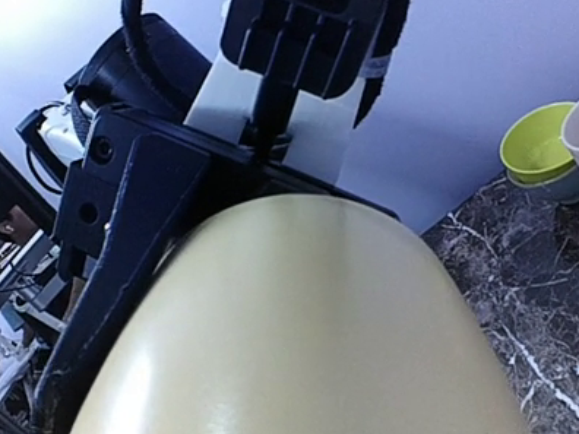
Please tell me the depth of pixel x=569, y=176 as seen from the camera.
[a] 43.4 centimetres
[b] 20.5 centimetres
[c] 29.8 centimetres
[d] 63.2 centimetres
[a] 43.4 centimetres

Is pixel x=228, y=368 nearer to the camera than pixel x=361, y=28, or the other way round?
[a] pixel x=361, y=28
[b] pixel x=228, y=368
[b] pixel x=228, y=368

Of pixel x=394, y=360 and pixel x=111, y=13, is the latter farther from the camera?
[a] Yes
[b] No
[a] Yes

